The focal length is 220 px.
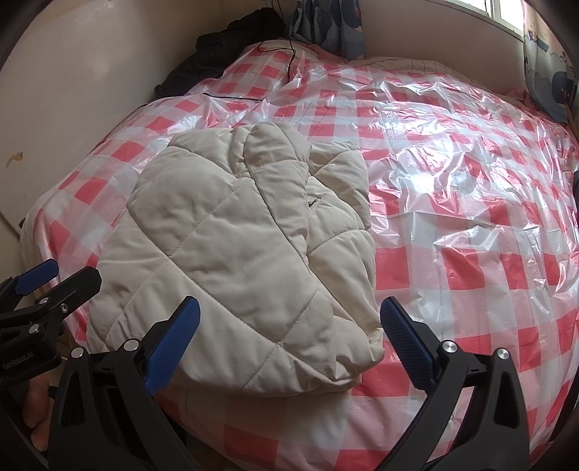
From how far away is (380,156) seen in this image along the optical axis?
0.368 m

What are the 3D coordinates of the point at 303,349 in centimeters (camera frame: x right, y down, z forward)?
(0.9, 7.6, 13.7)

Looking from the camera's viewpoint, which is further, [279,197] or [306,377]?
[279,197]

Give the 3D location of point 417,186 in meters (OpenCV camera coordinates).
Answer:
(0.200, -0.077, 0.302)

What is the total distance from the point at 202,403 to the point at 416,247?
0.305 m

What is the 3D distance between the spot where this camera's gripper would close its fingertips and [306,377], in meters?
0.059

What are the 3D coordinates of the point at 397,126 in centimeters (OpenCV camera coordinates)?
(25.6, -25.9, 44.0)

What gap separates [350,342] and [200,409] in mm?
175

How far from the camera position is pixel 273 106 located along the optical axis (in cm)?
56.5

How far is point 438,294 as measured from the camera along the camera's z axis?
0.684ft

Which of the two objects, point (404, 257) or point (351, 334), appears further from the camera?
point (404, 257)

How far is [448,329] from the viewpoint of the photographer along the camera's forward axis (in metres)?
0.181

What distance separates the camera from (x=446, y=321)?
0.614ft

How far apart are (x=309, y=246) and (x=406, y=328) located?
0.398ft

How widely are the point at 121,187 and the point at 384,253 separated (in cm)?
44.1

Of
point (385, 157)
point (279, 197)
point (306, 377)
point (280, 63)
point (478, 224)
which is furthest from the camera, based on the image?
point (280, 63)

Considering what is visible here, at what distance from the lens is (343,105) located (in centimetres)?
53.1

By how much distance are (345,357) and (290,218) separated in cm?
12.1

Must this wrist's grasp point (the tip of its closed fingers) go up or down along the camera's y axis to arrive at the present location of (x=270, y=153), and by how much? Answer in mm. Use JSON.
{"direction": "up", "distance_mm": 122}

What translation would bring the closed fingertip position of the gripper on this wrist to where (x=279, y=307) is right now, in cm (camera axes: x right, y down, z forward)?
(-0.8, 1.3, 2.0)

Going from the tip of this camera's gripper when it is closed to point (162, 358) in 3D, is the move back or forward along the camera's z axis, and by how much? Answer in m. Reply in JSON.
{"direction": "back", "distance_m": 0.060}

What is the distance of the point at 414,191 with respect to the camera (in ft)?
0.973

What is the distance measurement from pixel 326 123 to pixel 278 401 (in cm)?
53.5

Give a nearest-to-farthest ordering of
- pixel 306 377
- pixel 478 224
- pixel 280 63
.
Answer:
1. pixel 306 377
2. pixel 478 224
3. pixel 280 63

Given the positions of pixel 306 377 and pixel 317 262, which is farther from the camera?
pixel 317 262

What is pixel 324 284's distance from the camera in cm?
18.4

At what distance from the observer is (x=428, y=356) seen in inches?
2.38
